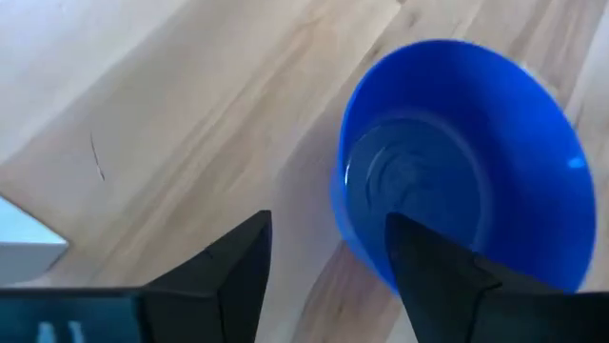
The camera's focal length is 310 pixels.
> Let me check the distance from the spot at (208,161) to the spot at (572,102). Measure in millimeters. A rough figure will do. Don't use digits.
two hundred forty-seven millimetres
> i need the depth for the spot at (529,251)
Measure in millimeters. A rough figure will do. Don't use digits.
one hundred forty-one millimetres
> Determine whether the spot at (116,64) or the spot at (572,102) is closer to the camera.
the spot at (116,64)
